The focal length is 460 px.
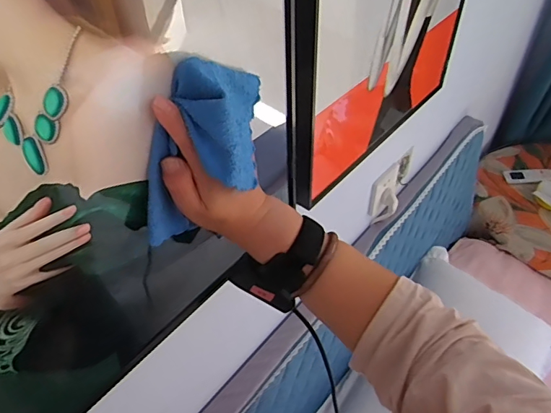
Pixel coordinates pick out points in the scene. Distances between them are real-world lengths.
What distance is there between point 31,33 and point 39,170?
82 millimetres

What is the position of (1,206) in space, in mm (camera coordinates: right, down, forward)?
(-162, 0, 285)

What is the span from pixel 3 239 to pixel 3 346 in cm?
9.2

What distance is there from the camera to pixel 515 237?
1270 millimetres

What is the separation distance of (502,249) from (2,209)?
1.290m

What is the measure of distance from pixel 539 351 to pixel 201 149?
3.626 feet

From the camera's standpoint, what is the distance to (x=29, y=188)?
29.2 cm

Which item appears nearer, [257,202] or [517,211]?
[257,202]

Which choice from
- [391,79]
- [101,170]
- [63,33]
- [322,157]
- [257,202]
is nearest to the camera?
[63,33]

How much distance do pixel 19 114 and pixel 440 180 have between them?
3.122ft

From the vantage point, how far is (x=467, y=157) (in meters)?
1.114

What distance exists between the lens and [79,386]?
43.5 centimetres

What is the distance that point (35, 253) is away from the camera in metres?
0.318

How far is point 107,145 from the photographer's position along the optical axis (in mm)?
320

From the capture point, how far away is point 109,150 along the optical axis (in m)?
0.323

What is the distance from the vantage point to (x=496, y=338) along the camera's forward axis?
44.87 inches

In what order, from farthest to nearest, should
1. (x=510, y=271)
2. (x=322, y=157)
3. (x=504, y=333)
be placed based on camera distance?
(x=322, y=157)
(x=510, y=271)
(x=504, y=333)

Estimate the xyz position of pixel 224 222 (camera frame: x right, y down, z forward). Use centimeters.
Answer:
(-4.3, 1.4, 39.7)

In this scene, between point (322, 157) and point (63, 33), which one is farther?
point (322, 157)

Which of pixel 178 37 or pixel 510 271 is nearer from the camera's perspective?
pixel 510 271

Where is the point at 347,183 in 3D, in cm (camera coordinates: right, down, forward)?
(20.1, -6.5, 125.9)

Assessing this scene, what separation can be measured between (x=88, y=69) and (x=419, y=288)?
0.324m

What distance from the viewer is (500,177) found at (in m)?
1.445
